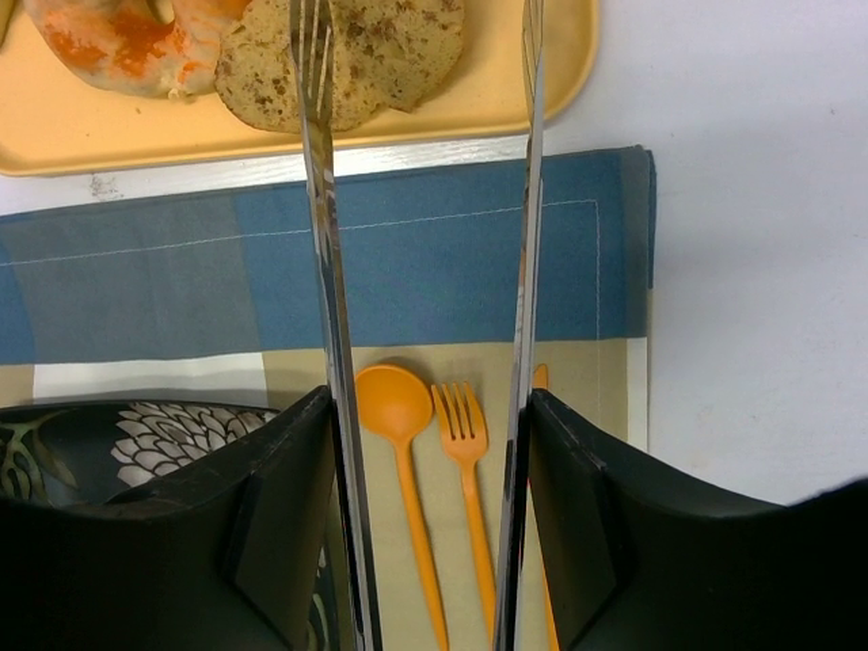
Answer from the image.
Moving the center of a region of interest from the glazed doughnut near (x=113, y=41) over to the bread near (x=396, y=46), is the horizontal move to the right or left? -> right
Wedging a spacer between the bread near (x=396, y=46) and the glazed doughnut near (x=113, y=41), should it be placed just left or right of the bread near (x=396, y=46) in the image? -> left
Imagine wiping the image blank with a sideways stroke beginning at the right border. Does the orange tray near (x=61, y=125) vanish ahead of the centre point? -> no
